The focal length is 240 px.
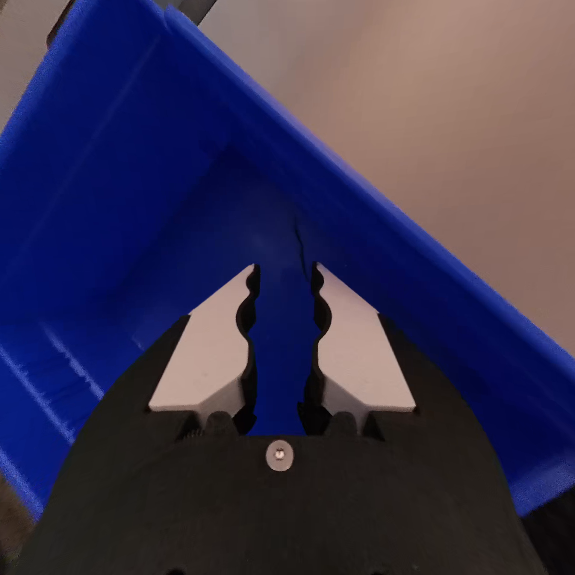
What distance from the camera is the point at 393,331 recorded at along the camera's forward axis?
86mm

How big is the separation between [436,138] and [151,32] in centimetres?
16.9

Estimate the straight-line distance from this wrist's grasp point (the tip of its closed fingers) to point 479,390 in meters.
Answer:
0.15

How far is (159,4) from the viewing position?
19.6 cm

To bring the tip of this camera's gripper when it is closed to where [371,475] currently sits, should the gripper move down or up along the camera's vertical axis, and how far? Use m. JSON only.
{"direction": "down", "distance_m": 0.051}

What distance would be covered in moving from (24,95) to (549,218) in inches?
11.03

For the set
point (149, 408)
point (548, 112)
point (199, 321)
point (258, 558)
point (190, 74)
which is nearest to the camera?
point (258, 558)

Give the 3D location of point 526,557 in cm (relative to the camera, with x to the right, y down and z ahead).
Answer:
(4.1, 4.6, 4.1)

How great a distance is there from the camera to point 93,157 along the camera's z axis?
0.434ft

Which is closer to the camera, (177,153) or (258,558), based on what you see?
(258,558)

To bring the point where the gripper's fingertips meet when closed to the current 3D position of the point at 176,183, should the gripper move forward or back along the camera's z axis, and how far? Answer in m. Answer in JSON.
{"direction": "forward", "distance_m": 0.031}

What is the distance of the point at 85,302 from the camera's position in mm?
201

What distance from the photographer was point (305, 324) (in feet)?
0.61

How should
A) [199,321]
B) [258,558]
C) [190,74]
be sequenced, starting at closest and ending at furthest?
[258,558] → [199,321] → [190,74]

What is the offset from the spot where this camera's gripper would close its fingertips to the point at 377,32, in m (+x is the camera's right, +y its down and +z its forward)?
(0.062, -0.158, 0.011)

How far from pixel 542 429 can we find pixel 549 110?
0.599 feet

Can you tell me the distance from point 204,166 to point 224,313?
14.9 centimetres

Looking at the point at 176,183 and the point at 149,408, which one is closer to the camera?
the point at 149,408

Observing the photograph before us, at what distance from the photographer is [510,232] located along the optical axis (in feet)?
0.51

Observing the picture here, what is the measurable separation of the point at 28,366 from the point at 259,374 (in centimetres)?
14.9

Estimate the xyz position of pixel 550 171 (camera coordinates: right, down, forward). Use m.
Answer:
(0.160, -0.071, 0.147)

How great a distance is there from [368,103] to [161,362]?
20.1 cm

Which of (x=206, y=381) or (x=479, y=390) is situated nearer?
(x=206, y=381)

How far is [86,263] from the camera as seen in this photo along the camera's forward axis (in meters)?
0.18

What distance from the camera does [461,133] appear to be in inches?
6.16

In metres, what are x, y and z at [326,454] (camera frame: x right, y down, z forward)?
(0.008, 0.035, 0.050)

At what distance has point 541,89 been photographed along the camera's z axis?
0.15m
